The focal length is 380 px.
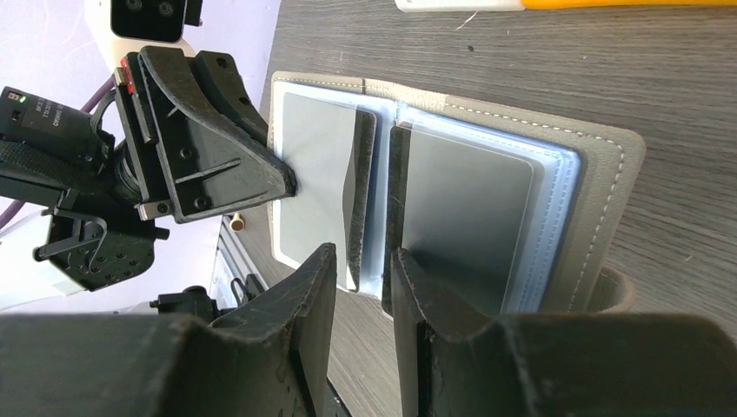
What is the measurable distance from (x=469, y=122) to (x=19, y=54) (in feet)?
2.22

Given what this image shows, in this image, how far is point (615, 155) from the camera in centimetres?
9.3

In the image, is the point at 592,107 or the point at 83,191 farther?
the point at 83,191

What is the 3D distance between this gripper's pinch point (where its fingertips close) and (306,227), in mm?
44

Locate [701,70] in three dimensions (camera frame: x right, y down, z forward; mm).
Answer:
(152, -64, 171)

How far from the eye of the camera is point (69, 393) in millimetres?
30

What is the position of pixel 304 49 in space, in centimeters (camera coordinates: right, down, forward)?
(-9.1, -22.0, 51.2)

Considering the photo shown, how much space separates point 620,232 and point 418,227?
12.6cm

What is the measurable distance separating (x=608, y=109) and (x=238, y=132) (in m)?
0.20

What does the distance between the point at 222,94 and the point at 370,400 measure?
293 mm

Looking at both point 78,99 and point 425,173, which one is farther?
point 78,99

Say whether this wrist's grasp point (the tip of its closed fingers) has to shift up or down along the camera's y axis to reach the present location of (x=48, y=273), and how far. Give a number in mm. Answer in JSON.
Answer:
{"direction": "down", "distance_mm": 34}

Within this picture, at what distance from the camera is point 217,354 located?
0.138ft

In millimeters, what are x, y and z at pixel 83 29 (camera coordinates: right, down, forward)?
(-416, -261, 538)

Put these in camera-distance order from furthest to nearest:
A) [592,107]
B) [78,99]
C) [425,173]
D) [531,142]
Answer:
[78,99], [592,107], [425,173], [531,142]

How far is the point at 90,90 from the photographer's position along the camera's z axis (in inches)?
22.41

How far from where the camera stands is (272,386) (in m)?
0.06

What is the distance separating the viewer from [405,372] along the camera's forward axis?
0.297 ft

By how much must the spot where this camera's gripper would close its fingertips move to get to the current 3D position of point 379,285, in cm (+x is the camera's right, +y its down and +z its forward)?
(0.7, 1.5, 0.8)

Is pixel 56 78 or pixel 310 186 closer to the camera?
pixel 310 186

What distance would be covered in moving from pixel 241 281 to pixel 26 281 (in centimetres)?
34.6

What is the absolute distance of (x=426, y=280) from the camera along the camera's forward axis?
0.10m

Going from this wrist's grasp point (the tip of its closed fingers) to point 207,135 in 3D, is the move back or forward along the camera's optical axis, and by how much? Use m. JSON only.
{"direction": "forward", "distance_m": 0.057}

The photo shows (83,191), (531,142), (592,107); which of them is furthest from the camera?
(83,191)

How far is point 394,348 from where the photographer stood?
1.078ft

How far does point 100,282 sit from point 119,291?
0.48 m

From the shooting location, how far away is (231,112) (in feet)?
0.70
